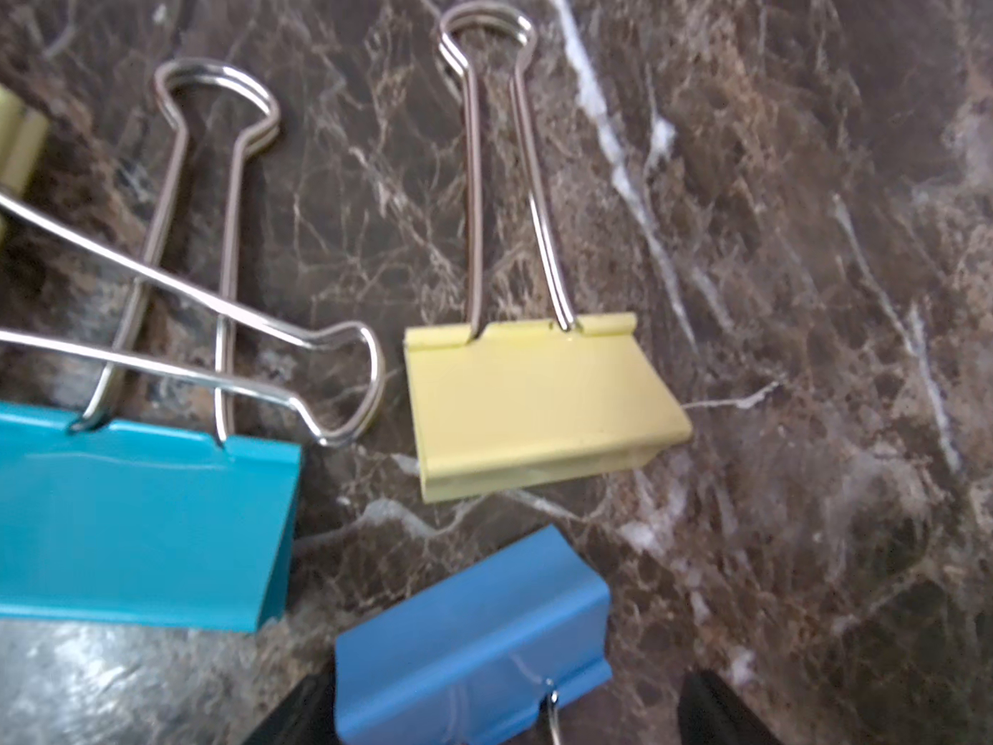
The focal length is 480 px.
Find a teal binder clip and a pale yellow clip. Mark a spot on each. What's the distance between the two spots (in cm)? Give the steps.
Teal binder clip: pixel (90, 518), depth ≈ 7.6 cm
Pale yellow clip: pixel (543, 401), depth ≈ 9.3 cm
Gap in the image plane ≈ 7.5 cm
Depth gap = 9.3 − 7.6 = 1.7 cm
Total distance = √(gap in the image plane² + depth gap²) = √(7.5² + 1.7²) = 7.7 cm
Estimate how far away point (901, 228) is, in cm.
13.6
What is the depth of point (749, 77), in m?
0.12
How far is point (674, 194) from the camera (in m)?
0.12
